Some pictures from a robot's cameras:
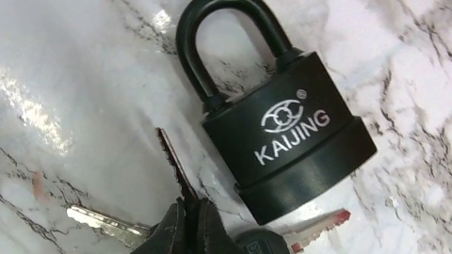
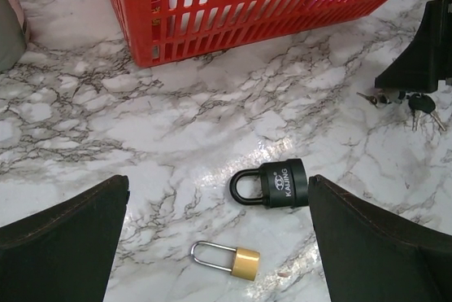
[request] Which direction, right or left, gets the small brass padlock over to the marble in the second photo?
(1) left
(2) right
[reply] 1
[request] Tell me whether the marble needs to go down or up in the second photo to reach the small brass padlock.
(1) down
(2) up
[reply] 1
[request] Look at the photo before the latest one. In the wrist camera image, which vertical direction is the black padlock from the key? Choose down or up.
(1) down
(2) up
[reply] 2
